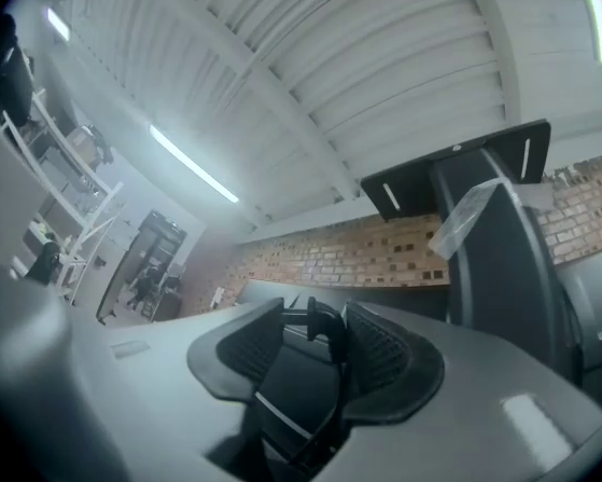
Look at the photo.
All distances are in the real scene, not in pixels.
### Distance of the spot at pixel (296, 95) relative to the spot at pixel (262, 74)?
0.29 m

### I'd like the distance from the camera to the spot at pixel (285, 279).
1.44 m

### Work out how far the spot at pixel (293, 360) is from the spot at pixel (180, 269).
4.43 m

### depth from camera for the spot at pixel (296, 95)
0.93 m

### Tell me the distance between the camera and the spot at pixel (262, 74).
0.76 m

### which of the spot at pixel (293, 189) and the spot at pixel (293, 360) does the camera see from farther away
the spot at pixel (293, 189)

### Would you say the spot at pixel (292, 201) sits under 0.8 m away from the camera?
no

